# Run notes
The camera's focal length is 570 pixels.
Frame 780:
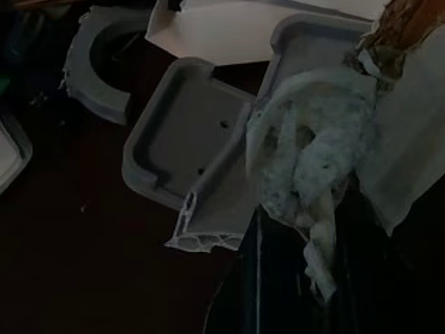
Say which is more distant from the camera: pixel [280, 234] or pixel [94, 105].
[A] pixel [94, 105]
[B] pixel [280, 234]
A
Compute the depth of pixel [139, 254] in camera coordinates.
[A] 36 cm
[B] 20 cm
B
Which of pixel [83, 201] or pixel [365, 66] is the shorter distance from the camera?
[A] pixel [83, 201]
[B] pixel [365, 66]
B
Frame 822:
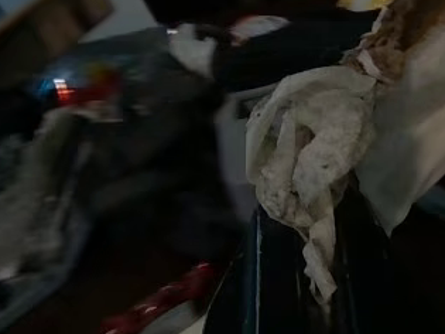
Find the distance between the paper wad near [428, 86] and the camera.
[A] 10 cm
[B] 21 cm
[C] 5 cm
A
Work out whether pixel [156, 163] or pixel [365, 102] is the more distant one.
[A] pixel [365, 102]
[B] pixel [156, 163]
B
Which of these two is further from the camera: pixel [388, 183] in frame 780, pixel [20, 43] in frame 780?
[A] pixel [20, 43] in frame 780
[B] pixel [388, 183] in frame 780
A
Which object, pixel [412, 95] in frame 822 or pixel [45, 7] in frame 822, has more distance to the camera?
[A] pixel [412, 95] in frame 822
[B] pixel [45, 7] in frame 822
B
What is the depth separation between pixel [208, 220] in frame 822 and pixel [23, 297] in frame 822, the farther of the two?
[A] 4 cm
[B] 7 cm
B
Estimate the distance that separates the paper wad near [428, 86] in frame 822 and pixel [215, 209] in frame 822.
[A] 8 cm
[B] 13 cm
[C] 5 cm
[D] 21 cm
D
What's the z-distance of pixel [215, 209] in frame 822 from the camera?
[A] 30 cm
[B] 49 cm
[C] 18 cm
A
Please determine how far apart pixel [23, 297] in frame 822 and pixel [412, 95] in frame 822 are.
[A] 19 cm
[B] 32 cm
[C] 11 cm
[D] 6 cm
B
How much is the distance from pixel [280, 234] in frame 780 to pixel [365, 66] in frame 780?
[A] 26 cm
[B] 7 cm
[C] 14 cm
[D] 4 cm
D
